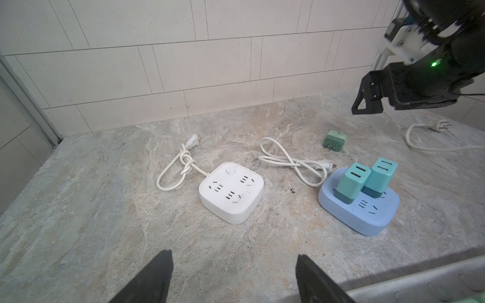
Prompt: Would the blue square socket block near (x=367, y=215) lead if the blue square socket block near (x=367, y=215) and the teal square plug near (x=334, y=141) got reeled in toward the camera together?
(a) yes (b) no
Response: (a)

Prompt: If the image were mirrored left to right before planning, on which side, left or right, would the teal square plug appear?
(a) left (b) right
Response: (a)

